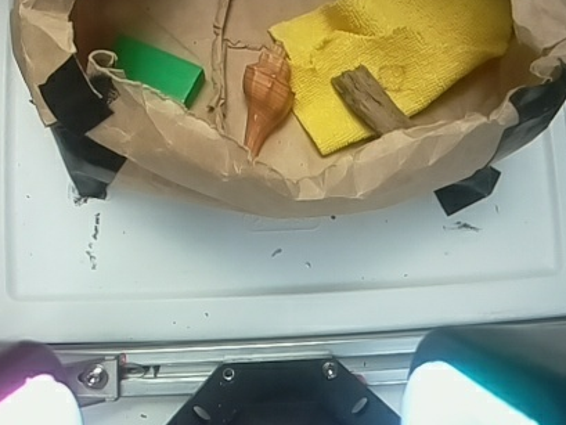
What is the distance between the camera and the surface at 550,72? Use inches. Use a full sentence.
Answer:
The surface at 550,72 sits 7.5 in from the camera.
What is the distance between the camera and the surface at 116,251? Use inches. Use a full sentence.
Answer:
The surface at 116,251 sits 11.0 in from the camera.
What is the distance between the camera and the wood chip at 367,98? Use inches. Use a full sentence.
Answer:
The wood chip at 367,98 sits 11.0 in from the camera.
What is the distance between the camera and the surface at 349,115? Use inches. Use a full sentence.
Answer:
The surface at 349,115 sits 11.6 in from the camera.
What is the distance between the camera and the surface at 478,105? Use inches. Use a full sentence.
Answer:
The surface at 478,105 sits 11.8 in from the camera.
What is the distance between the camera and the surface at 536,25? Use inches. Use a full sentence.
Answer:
The surface at 536,25 sits 7.8 in from the camera.
